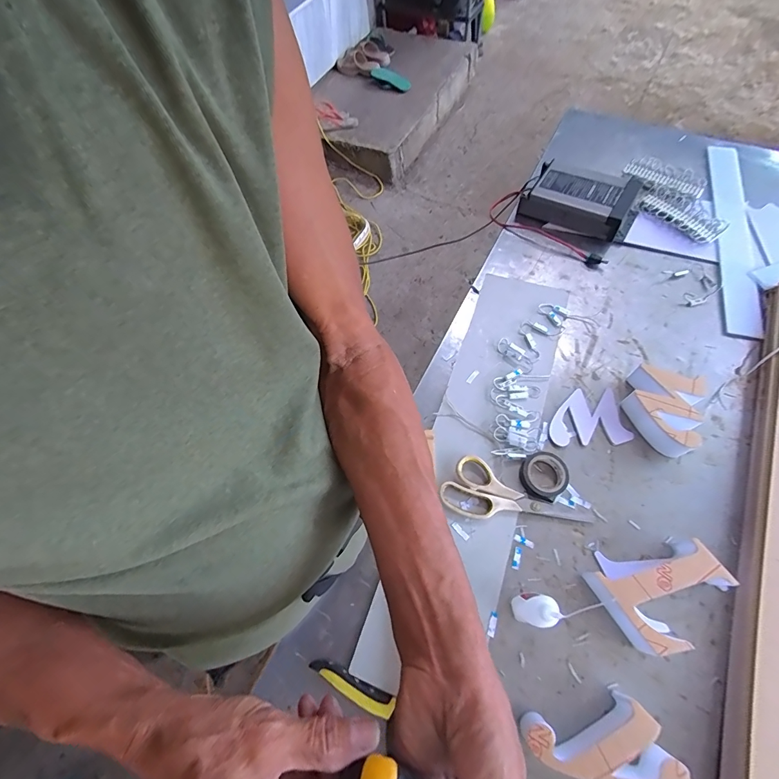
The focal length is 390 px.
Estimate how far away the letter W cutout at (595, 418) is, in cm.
54.2
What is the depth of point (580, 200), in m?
0.672
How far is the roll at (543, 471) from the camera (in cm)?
49.9
